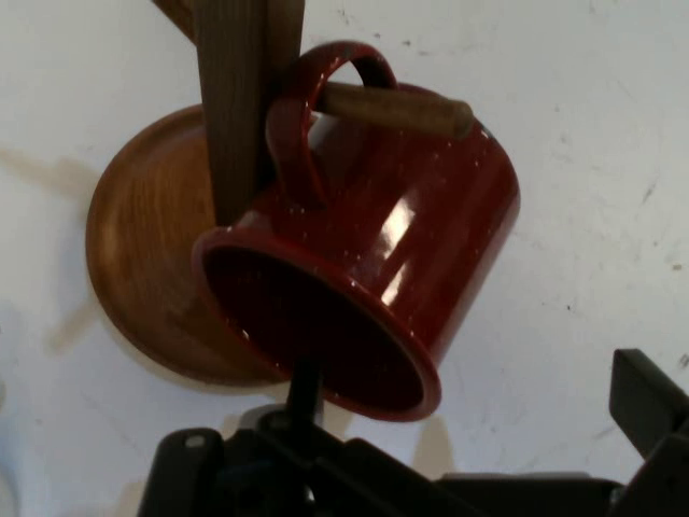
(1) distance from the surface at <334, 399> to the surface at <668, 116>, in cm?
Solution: Estimated: 28.2 centimetres.
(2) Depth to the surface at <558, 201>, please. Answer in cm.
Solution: Estimated at 36.6 centimetres.
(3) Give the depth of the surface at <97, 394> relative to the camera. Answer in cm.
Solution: I'd say 29.9 centimetres.
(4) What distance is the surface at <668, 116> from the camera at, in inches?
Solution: About 15.7 inches.
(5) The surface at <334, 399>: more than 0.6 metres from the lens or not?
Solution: no
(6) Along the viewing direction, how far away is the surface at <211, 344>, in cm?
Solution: The camera is 30.0 centimetres from the surface at <211, 344>.
